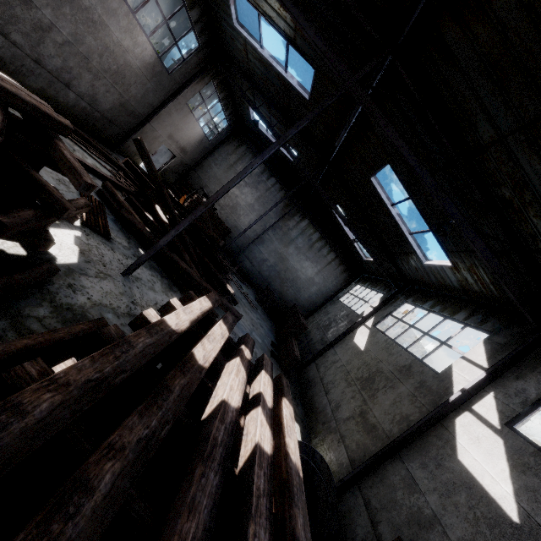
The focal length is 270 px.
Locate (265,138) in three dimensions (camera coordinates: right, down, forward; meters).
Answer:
(-0.35, -9.90, 20.23)

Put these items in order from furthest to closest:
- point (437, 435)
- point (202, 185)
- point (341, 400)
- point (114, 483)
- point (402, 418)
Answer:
1. point (202, 185)
2. point (341, 400)
3. point (402, 418)
4. point (437, 435)
5. point (114, 483)

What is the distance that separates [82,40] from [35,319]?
10.8 m

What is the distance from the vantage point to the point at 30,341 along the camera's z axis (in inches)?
134

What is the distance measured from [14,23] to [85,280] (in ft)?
28.3

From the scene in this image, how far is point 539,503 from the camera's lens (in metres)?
4.49

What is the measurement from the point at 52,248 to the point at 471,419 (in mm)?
9942

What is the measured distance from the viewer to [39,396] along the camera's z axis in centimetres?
130

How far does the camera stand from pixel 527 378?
6.31 m

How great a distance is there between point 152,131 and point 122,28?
19.5ft

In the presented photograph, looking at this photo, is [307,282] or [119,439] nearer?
[119,439]

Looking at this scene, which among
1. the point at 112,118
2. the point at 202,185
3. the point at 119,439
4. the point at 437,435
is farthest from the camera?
the point at 202,185

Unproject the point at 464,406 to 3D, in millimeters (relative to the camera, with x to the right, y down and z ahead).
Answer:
(4886, 3417, 6812)

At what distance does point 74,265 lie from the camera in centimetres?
556

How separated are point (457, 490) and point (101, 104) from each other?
57.7 ft

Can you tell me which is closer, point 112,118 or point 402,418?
point 402,418

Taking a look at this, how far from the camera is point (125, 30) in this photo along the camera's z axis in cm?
1016

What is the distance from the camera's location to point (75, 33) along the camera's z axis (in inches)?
360

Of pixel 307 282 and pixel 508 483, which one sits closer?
pixel 508 483

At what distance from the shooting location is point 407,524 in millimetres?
5531

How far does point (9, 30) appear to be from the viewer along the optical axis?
7.95 m

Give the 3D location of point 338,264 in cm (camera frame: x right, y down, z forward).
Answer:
(574, -54, 2283)

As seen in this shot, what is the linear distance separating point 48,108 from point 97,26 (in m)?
7.87
